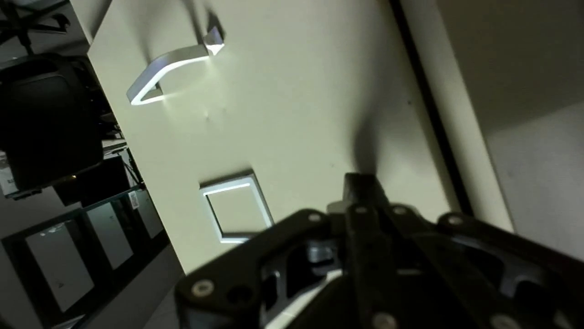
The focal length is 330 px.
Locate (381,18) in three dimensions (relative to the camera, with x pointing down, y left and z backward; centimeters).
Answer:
(-6.6, -3.9, -15.1)

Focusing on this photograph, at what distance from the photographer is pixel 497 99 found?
0.147 m

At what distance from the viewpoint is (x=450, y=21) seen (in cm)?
14.4

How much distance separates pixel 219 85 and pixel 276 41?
7.4 cm

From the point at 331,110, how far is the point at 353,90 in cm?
2.0

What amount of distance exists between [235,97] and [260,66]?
0.041m

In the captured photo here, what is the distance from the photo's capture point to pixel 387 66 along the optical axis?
159 millimetres

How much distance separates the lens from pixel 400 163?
6.76 inches

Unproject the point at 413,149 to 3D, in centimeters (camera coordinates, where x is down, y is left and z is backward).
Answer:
(-0.8, -5.9, -16.5)

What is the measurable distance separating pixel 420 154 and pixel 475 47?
52mm

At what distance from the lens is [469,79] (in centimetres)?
14.7

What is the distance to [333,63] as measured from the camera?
0.586ft

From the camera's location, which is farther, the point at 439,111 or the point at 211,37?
the point at 211,37

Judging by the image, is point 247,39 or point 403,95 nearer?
point 403,95

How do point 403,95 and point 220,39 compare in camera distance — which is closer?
point 403,95

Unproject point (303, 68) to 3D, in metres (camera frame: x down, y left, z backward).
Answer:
(-0.056, -0.005, -0.194)

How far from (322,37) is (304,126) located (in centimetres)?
5.5

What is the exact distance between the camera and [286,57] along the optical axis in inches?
7.83

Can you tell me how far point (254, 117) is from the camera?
0.241 m

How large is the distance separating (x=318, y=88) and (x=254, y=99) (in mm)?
59

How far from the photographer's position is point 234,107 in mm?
253
